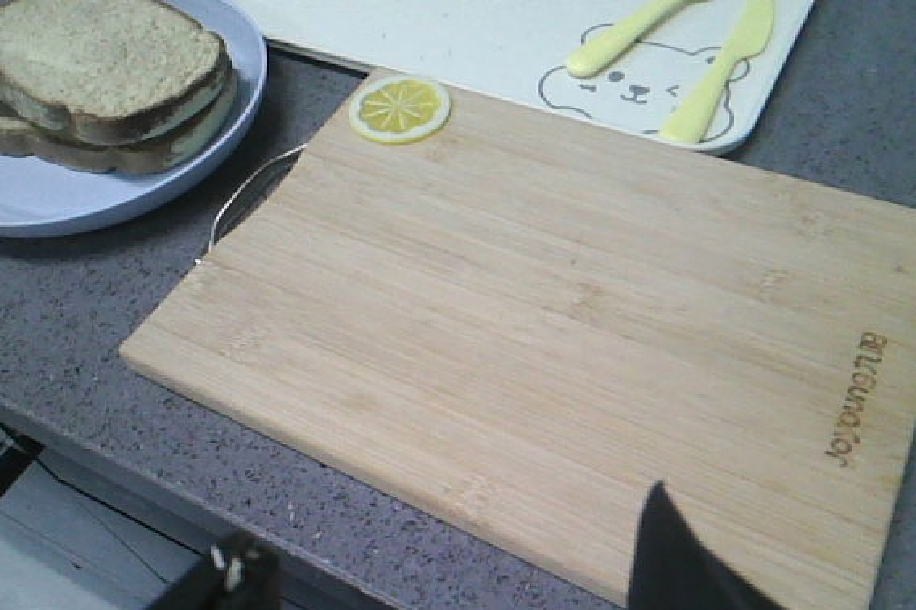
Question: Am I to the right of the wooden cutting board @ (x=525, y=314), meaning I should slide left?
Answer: nope

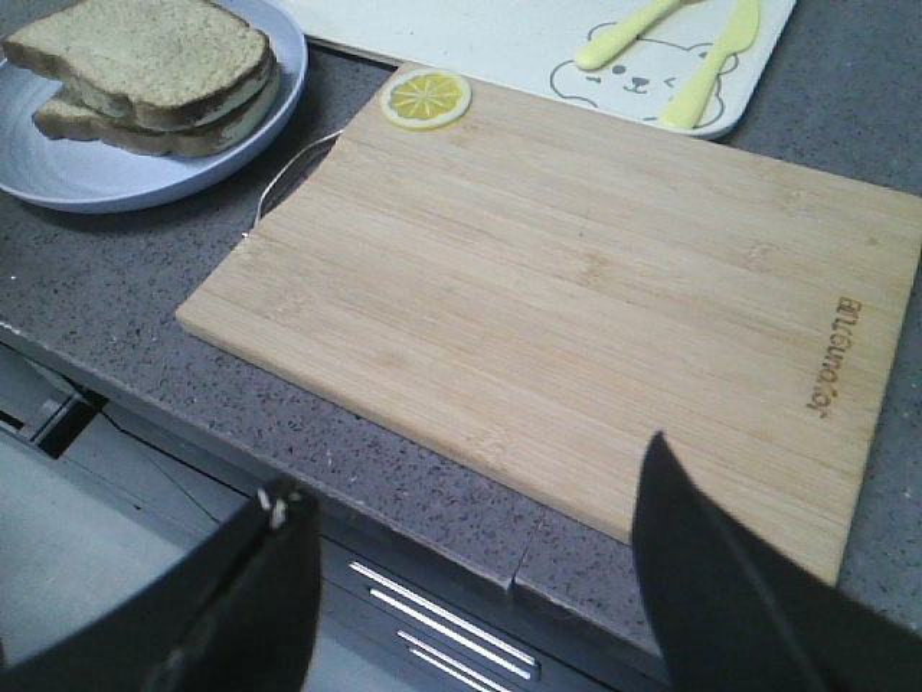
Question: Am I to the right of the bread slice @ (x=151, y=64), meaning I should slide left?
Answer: yep

